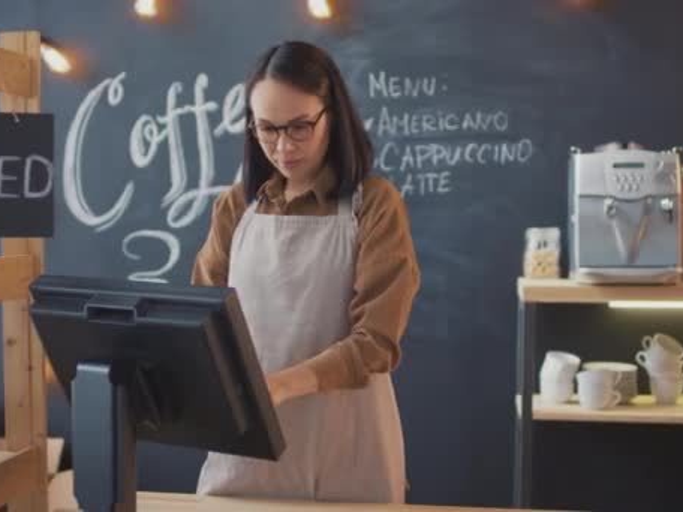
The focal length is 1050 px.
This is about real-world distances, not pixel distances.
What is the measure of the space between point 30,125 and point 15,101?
0.23 m

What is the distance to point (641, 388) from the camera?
3435 mm

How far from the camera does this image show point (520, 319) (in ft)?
10.9

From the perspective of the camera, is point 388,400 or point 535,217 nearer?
point 388,400

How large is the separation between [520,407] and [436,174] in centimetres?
85

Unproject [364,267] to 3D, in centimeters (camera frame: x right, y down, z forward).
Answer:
(4, 2, 184)

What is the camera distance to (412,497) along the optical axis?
358 cm

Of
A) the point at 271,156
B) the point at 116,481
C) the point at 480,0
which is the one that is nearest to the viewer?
the point at 116,481

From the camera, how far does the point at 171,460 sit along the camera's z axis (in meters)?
3.71

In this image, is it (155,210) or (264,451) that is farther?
(155,210)

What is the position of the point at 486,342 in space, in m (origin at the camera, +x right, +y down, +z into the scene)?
(0.49, 0.29, 3.52)

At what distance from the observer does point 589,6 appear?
3.42 metres

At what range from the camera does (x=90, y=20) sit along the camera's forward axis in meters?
3.69

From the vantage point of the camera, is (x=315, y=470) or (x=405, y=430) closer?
(x=315, y=470)

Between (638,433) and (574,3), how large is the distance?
143 centimetres

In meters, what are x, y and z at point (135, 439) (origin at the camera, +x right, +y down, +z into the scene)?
(-0.23, 0.21, 1.19)

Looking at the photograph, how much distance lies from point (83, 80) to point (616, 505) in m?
2.35

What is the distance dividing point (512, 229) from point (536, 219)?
9 centimetres

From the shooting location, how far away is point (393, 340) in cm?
177

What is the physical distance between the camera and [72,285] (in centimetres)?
120

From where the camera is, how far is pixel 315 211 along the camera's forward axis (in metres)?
1.97

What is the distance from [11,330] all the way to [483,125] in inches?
76.8

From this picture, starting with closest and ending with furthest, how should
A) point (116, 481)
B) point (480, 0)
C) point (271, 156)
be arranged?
point (116, 481) → point (271, 156) → point (480, 0)
